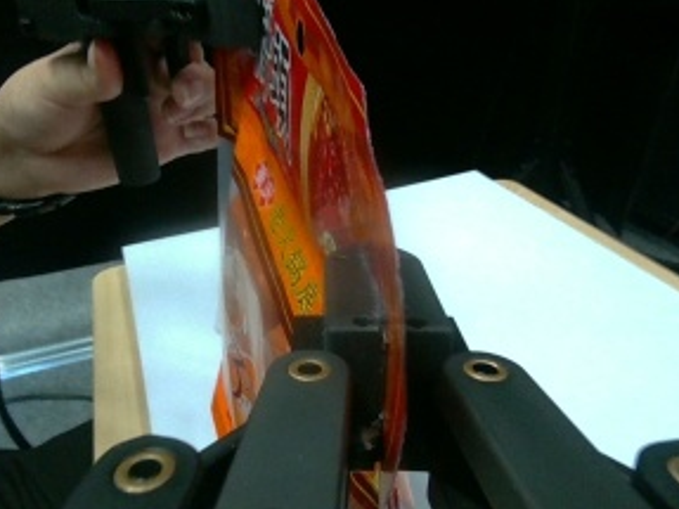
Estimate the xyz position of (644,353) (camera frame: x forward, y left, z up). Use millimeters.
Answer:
(438, -255, -83)

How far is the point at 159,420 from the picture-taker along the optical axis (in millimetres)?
388

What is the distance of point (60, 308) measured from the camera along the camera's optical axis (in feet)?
4.96

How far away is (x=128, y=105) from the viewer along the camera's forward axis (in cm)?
25.4

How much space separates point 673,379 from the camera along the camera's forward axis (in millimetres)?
414

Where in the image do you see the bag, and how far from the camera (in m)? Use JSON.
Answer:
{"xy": [289, 159], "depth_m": 0.161}

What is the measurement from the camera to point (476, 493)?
68 millimetres

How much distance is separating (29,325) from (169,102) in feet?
4.81

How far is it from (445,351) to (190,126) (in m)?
0.24

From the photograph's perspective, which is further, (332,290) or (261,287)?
(261,287)

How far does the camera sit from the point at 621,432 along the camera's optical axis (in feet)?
1.23

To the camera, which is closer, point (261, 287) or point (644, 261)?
point (261, 287)

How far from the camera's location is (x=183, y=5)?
180mm

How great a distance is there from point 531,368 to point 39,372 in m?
1.31

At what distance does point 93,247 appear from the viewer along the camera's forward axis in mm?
1403

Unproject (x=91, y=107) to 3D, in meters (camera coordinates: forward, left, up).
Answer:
(0.254, 0.125, 0.074)

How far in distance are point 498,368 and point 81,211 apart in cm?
145.9

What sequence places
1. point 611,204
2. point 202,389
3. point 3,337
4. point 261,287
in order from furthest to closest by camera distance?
point 611,204 → point 3,337 → point 202,389 → point 261,287
